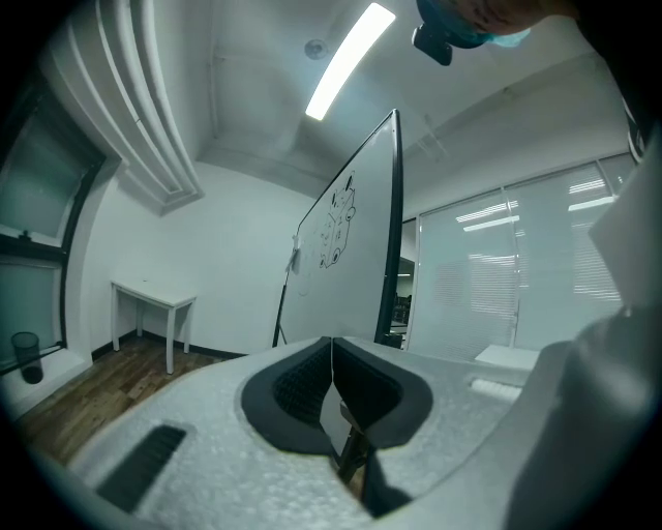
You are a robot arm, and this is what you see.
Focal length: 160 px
> Could you estimate how far the spot at pixel <197, 229> is from the camera, in feet?
5.4 feet
> What is the distance between the spot at pixel <270, 231> and the spot at pixel <197, 229>, measured point to point, in feet?
3.2 feet
> Where along the depth axis is the spot at pixel <271, 257>, counting from the camera, in feet?
6.7 feet
> i need the depth for the spot at pixel <414, 169>
(in feet)
7.4 feet
> What distance separates the spot at pixel <284, 247> from the camera, in feet?
7.0 feet
> what depth is the spot at pixel <416, 249> at
(in feet)
6.3 feet
